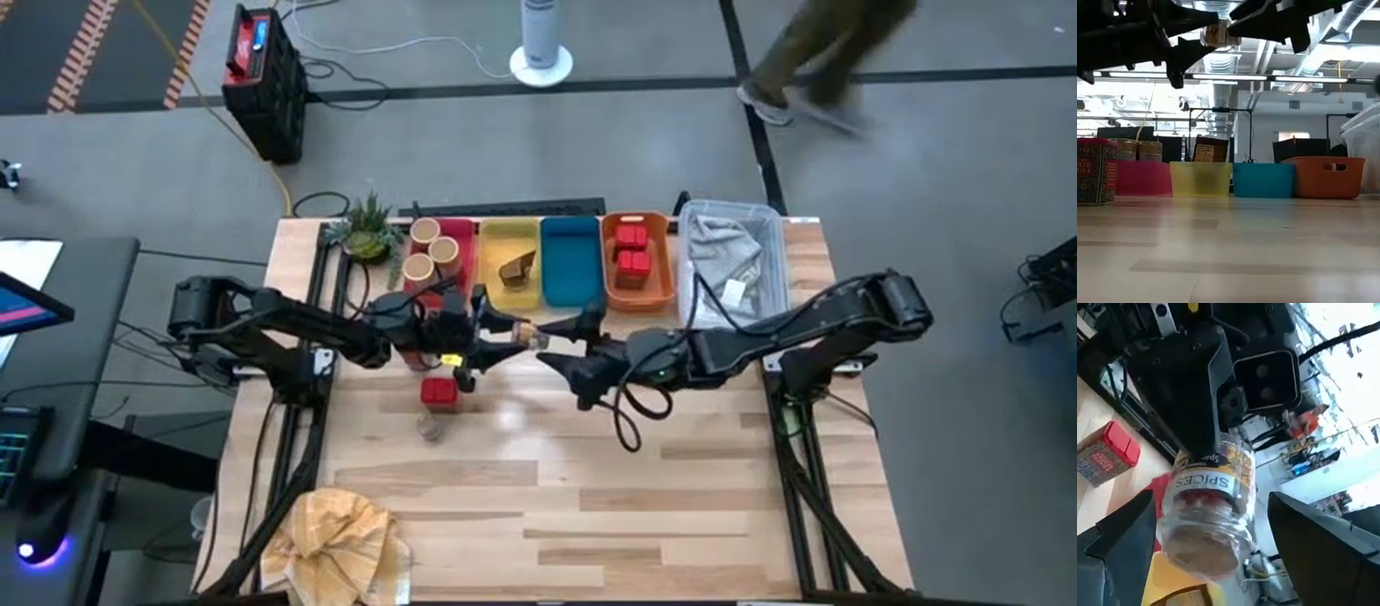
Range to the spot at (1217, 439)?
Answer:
128 mm
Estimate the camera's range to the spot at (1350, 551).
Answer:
66 mm
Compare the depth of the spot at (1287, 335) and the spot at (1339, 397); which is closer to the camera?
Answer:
the spot at (1287, 335)
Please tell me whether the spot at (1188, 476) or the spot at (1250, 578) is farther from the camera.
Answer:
the spot at (1250, 578)
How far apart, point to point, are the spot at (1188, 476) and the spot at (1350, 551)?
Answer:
70 mm
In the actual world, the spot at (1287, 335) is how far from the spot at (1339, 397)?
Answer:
5308 mm
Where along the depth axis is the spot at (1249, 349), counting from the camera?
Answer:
212 mm
